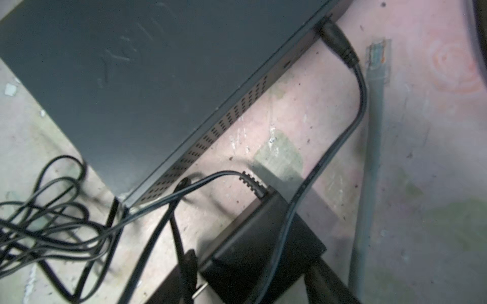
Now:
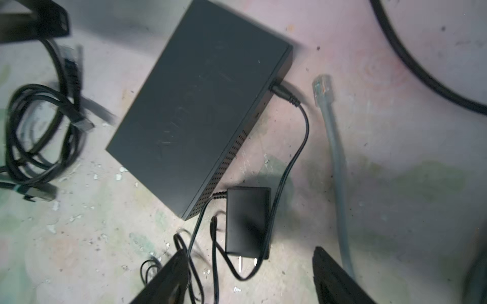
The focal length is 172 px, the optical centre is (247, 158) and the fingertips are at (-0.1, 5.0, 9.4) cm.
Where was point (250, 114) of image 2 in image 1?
[279, 58]
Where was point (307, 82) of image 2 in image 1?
[359, 44]
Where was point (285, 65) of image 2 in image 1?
[342, 4]
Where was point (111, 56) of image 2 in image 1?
out of view
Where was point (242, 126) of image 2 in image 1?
[262, 71]
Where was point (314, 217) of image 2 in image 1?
[319, 236]
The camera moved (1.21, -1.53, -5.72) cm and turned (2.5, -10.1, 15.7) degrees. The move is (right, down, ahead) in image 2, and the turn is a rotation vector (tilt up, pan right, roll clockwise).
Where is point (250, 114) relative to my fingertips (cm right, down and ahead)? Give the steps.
Same point in image 1: (279, 58)
Lens distortion: small
With the camera's turn undone = (279, 58) rotated by (-2.5, 10.1, -15.7) degrees = (282, 55)
Shift in y = 55 - 114 = -59 px
Pixels from centre = 55 - 158 = -103 px
Depth = (focal length · move down - pixels from centre · move ahead) / shift = (172 · (-1.53) - (-103) · (-5.72)) / (-59) = (-263.16 - 589.16) / (-59) = -852.32 / (-59) = 14.4 cm
Right of the camera ≈ 0.3 cm
Down from the camera ≈ -3.5 cm
From the fingertips = (right, down, depth) - fingertips = (0.3, -3.5, 14.4) - (-0.1, 5.0, 9.4) = (0.4, -8.5, 5.0) cm
If I closed now, would that point be between the fingertips? no
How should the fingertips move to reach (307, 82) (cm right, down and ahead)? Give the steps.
Same point in image 1: (359, 44)
Lens distortion: small
With the camera's turn undone = (359, 44) rotated by (-2.5, 10.1, -15.7) degrees = (363, 9)
Shift in y = 9 - 82 = -73 px
Pixels from centre = 9 - 158 = -149 px
Depth = (focal length · move down - pixels from centre · move ahead) / shift = (172 · (-1.53) - (-149) · (-5.72)) / (-73) = (-263.16 - 852.28) / (-73) = -1115.44 / (-73) = 15.3 cm
Right of the camera ≈ 5.3 cm
Down from the camera ≈ -6.4 cm
From the fingertips = (right, down, depth) - fingertips = (5.3, -6.4, 15.3) - (-0.1, 5.0, 9.4) = (5.4, -11.4, 5.9) cm
If I closed now, would that point be between the fingertips? no
